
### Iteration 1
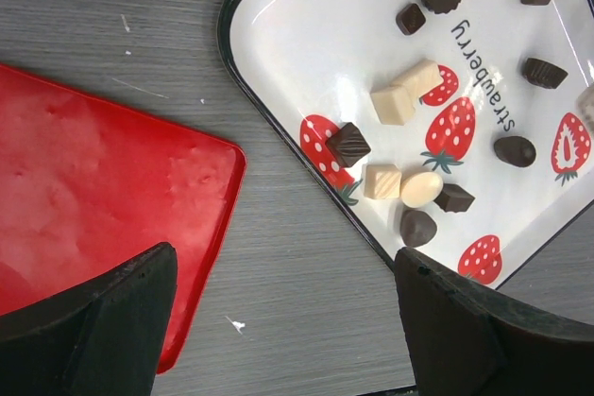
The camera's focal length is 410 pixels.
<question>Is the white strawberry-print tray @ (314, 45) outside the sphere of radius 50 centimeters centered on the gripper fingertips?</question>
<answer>No.</answer>

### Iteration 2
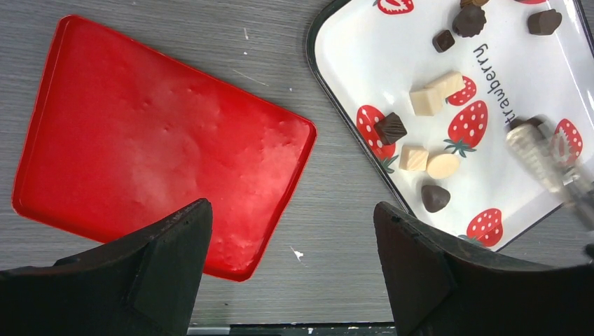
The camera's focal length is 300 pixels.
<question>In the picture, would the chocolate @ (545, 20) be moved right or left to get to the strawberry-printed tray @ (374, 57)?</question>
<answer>Left.</answer>
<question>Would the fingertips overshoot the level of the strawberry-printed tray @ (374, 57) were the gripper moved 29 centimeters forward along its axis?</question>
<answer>Yes.</answer>
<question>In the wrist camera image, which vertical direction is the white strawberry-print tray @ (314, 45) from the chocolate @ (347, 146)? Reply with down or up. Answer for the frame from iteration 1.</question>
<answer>Up.</answer>
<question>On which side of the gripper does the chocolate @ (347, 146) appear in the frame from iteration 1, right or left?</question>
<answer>Right.</answer>

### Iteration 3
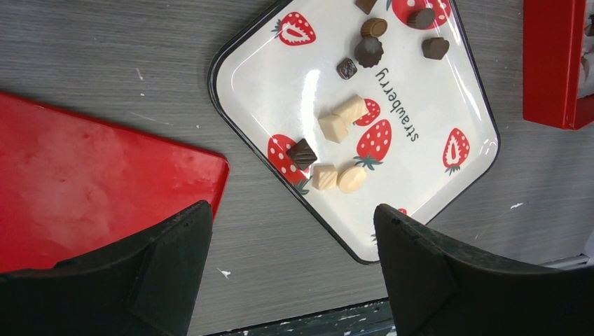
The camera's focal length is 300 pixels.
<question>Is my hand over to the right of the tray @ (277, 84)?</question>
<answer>Yes.</answer>
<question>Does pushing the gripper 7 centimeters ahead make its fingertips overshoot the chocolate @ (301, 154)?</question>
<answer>No.</answer>
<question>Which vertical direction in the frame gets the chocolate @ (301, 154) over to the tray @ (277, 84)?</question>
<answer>Up.</answer>
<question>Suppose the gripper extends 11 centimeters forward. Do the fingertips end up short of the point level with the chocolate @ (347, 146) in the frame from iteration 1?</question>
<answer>Yes.</answer>
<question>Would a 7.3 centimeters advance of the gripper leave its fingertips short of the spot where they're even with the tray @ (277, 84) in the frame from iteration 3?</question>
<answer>Yes.</answer>
